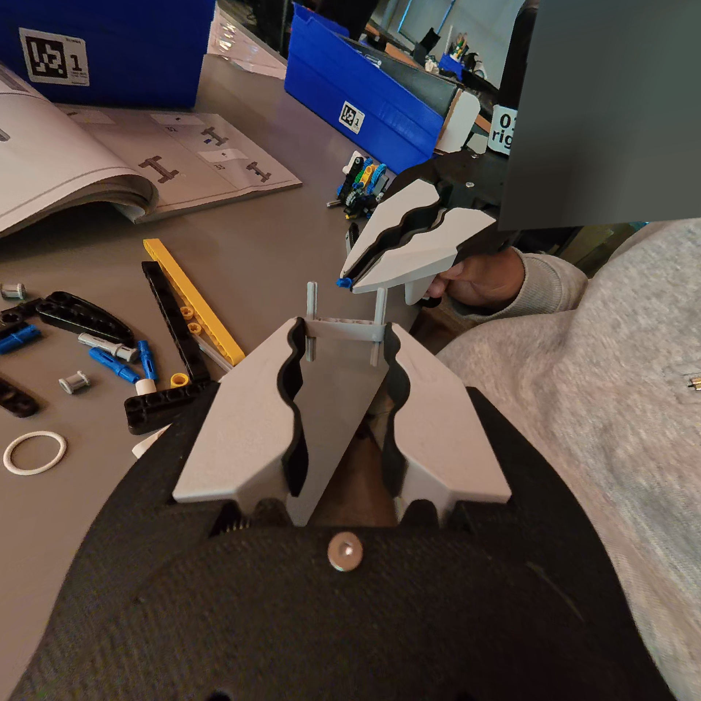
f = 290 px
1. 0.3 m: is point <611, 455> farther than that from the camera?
no
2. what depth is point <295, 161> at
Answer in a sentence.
The camera is 0.366 m from point <295, 161>.
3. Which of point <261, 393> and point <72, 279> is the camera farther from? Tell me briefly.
Looks like point <72, 279>.
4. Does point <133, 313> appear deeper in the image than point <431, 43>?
no
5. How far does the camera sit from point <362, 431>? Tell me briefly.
About 0.188 m.
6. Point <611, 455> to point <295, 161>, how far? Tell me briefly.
Roughly 0.414 m.
